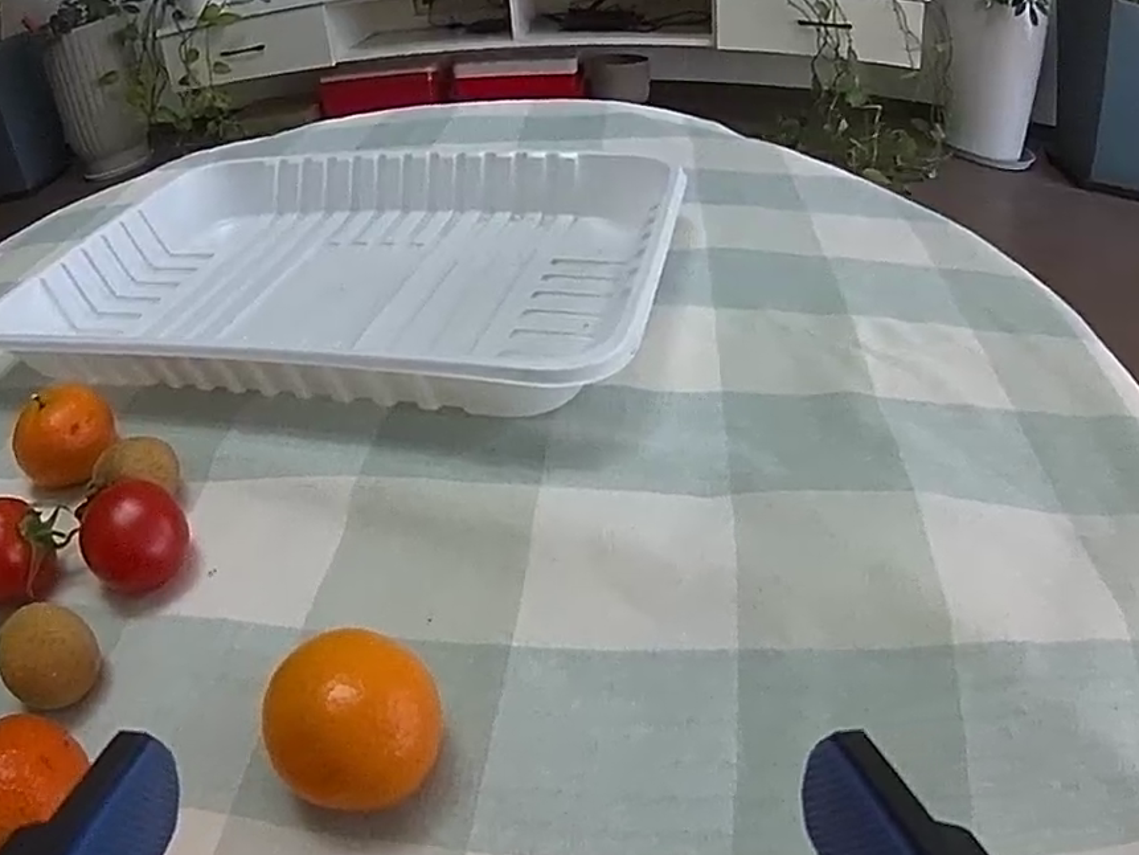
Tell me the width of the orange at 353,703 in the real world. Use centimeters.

3.5 cm

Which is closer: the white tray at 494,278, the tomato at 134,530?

the tomato

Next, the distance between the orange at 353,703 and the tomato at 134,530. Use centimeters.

9.7 cm

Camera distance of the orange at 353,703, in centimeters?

14.7 cm

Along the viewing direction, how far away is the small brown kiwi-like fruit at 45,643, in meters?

0.178 m

